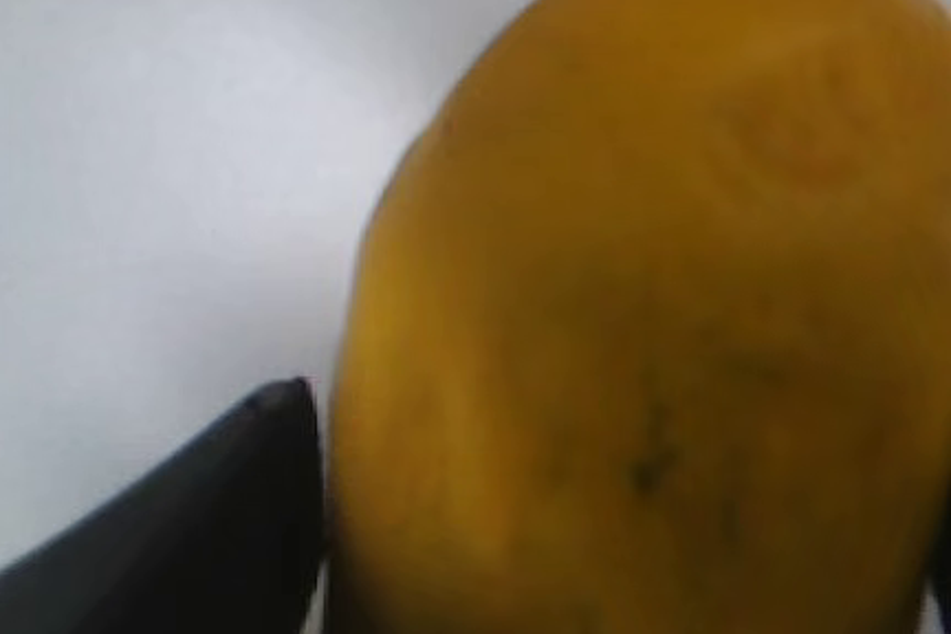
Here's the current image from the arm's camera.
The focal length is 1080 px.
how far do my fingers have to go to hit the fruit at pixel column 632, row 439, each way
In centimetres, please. right: 0.0 centimeters, up: 2.5 centimeters, back: 3.2 centimeters
